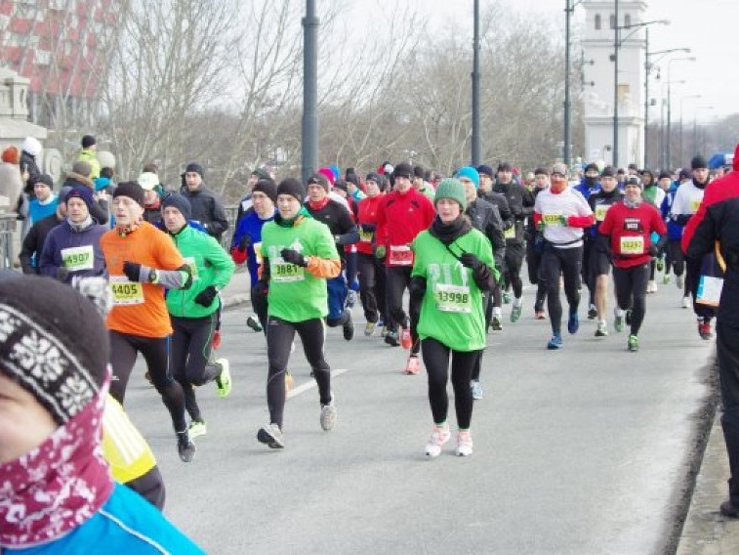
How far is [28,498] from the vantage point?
2133 mm

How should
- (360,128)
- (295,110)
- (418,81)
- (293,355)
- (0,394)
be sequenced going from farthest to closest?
(418,81) → (360,128) → (295,110) → (293,355) → (0,394)

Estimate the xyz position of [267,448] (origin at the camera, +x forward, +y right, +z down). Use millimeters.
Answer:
(9573, -675, 1133)

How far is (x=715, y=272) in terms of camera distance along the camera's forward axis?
1224cm

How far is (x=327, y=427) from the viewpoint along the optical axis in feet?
33.5

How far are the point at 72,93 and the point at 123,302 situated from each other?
2049 cm

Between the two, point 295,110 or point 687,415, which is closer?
point 687,415

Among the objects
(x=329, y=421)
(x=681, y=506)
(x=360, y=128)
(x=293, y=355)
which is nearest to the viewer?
(x=681, y=506)

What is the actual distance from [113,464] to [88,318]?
5.68 feet

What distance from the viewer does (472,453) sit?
9.30 m

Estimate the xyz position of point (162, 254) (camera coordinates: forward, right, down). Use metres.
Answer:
(8.79, -1.26, -0.14)

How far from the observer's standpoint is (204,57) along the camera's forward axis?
27209mm

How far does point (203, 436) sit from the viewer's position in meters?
10.1

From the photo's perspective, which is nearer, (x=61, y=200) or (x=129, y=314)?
(x=129, y=314)

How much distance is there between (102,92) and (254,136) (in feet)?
13.9

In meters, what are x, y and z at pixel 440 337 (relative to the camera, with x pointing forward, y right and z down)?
(9.00, 0.44, 0.37)

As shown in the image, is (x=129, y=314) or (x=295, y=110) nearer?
(x=129, y=314)

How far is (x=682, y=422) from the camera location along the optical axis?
1041cm

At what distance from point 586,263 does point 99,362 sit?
15.5m

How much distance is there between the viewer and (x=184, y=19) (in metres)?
26.4

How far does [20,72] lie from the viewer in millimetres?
26353

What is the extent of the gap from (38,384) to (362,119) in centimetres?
3367

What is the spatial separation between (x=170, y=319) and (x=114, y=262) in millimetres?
937
